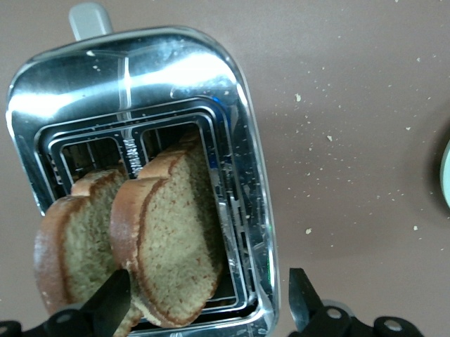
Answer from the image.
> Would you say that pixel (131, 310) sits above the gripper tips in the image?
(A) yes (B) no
B
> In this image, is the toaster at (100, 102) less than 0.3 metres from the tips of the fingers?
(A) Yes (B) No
A
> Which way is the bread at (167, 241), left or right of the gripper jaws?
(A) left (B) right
A
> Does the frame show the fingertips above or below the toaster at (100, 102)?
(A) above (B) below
B
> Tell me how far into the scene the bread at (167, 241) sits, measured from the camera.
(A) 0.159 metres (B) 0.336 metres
A
